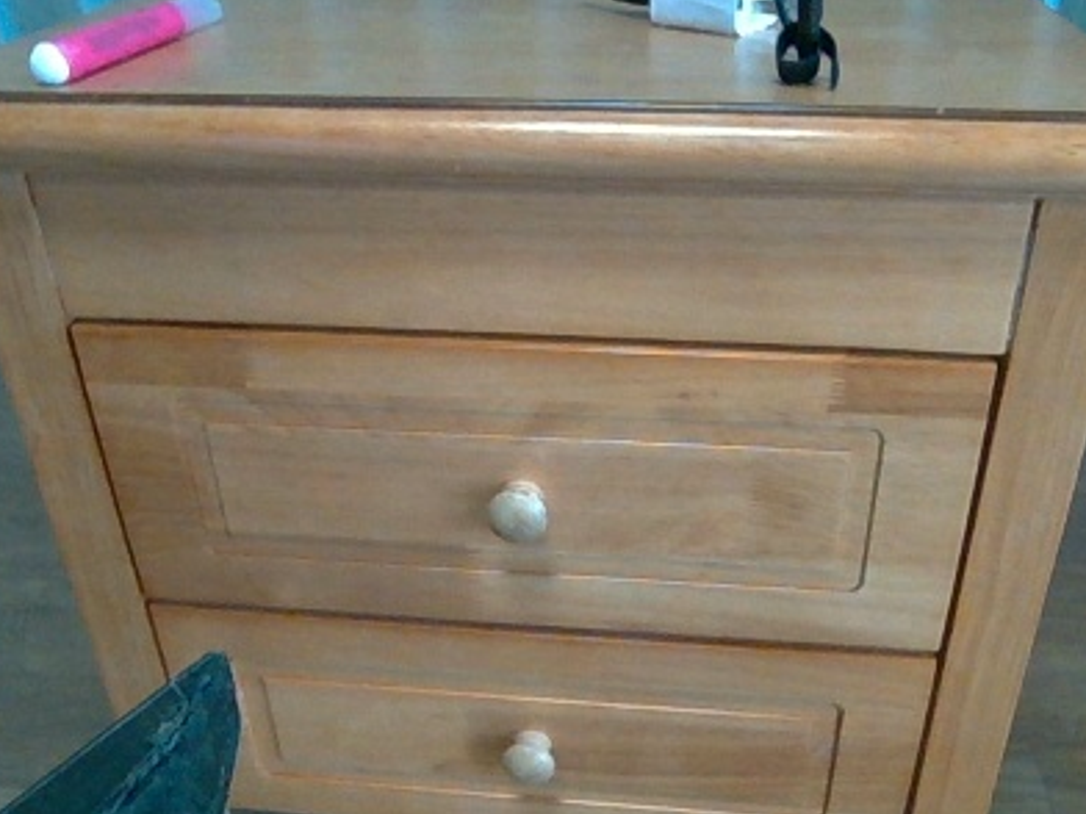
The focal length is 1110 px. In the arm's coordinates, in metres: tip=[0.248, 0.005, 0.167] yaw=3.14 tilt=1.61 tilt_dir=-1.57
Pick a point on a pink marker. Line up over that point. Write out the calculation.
Pink marker: at (126, 34)
Spot straight below the gripper: below the picture
Gap right in the picture ≈ -0.195 m
Gap up in the picture ≈ 0.392 m
Picture right, in the arm's axes = (cos(yaw), sin(yaw)) = (cos(3.14), sin(3.14)) = (-1.000, 0.002)
Picture up, in the arm's axes = (-sin(yaw), cos(yaw)) = (-0.002, -1.000)
Move = gap right * picture right + gap up * picture up = -0.195 * (-1.000, 0.002) + 0.392 * (-0.002, -1.000) = (0.194, -0.392) m
Goal = tip + move = (0.248, 0.005) + (0.194, -0.392) = (0.442, -0.387) m
Length of the move = sqrt(0.194^2 + (-0.392)^2) = 0.437 m
Lined up before the move (within 0.02 m)? 0.437 >= 0.02, so no
